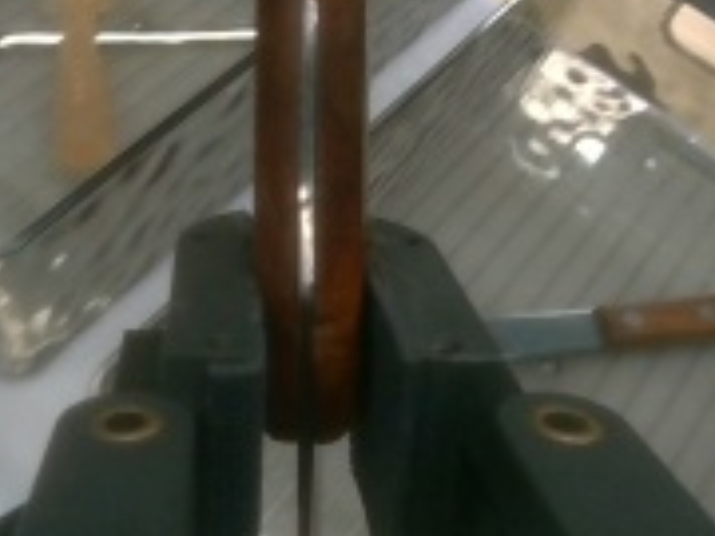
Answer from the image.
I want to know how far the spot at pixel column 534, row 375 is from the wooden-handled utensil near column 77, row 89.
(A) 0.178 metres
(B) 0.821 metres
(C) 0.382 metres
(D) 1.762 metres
A
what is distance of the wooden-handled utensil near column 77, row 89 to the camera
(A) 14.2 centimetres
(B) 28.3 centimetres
B
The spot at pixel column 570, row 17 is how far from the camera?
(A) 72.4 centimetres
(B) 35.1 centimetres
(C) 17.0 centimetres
B
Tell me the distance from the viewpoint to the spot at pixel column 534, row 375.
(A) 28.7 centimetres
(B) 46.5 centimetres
A
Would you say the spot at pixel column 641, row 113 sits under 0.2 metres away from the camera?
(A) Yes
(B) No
B
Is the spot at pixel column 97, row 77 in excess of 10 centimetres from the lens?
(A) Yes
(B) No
A
